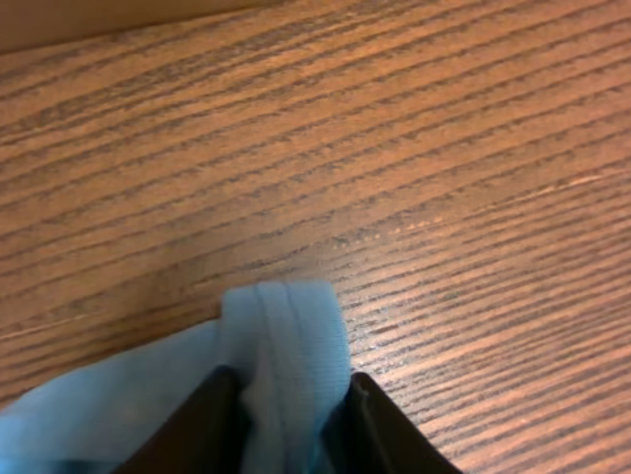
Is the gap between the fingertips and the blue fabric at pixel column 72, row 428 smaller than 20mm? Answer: Nope
